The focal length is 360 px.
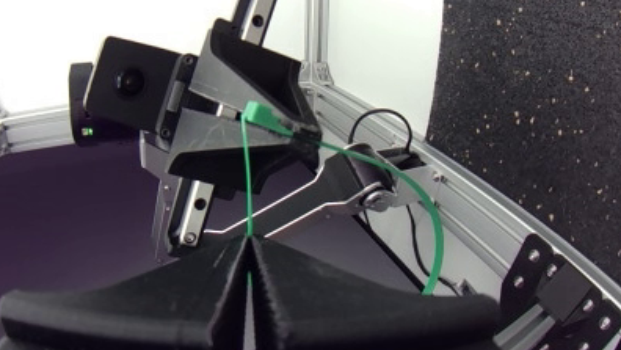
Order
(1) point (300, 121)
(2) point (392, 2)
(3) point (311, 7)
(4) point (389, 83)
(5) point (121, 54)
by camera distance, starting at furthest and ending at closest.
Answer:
(3) point (311, 7), (4) point (389, 83), (2) point (392, 2), (5) point (121, 54), (1) point (300, 121)

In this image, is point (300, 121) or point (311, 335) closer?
point (311, 335)

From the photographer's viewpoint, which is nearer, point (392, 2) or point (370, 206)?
point (370, 206)

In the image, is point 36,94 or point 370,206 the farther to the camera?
point 36,94

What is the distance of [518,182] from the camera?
373 mm

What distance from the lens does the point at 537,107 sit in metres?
0.330

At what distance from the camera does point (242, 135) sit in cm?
11.8

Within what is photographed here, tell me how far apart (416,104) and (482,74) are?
15.1cm

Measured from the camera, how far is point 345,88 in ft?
2.365

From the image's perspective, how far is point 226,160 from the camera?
160 millimetres

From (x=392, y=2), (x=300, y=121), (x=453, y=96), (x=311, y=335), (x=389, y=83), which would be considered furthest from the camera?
(x=389, y=83)

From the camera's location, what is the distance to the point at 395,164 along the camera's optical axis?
0.484 m

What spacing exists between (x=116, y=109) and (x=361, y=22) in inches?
21.76

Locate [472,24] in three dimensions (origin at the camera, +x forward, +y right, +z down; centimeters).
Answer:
(38.2, 20.8, -17.9)

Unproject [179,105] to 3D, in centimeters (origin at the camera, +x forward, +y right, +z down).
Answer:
(17.1, -6.6, -3.5)

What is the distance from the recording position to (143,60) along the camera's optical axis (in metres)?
0.167

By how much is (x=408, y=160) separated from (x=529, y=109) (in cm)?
19.3

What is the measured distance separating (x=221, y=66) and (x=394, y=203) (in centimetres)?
38.5

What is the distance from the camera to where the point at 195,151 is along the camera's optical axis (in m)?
0.139

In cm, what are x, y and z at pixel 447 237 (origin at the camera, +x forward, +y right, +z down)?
(51.7, 21.3, 9.8)

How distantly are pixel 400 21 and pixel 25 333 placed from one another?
585 mm

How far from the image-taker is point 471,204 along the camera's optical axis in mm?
425

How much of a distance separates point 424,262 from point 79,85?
556mm
